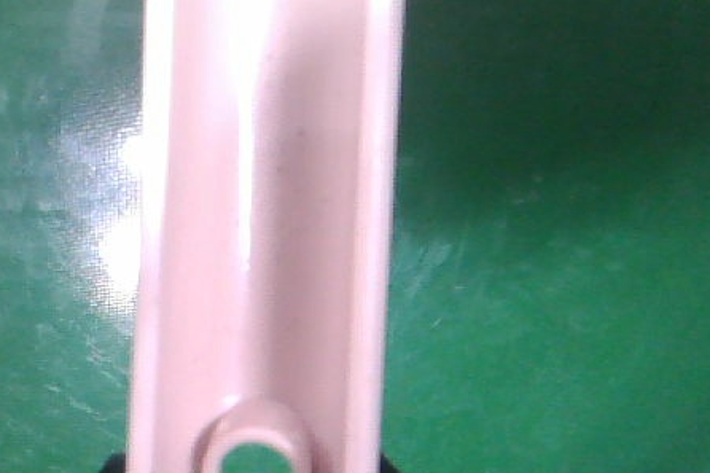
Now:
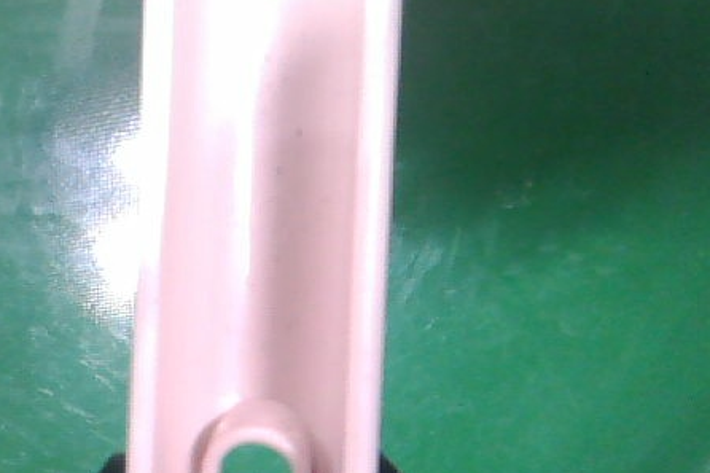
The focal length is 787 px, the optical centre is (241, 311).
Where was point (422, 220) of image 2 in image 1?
[430, 217]
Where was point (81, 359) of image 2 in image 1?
[88, 355]
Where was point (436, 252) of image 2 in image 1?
[445, 248]
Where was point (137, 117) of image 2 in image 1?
[142, 113]
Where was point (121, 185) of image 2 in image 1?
[128, 181]
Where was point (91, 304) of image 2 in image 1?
[97, 301]
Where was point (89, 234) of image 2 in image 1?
[96, 231]
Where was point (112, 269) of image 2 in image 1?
[118, 266]
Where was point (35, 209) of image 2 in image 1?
[42, 205]
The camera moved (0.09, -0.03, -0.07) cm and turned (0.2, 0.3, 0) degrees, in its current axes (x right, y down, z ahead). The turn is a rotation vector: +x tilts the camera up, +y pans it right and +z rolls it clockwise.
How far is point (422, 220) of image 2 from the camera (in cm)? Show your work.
Match in image 1: (430, 217)
Lens distortion: small
Corrected for the turn = (430, 217) rotated by (-0.2, -0.3, 0) degrees = (426, 220)
Parallax in x = 426 - 422 = 4 px, too small to triangulate
Depth ~ 19.2 cm
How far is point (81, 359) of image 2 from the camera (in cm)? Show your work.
Match in image 1: (88, 355)
Lens distortion: small
Corrected for the turn = (88, 355) rotated by (-0.2, -0.3, 0) degrees = (84, 358)
Parallax in x = 84 - 81 = 3 px, too small to triangulate
Depth ~ 22.6 cm
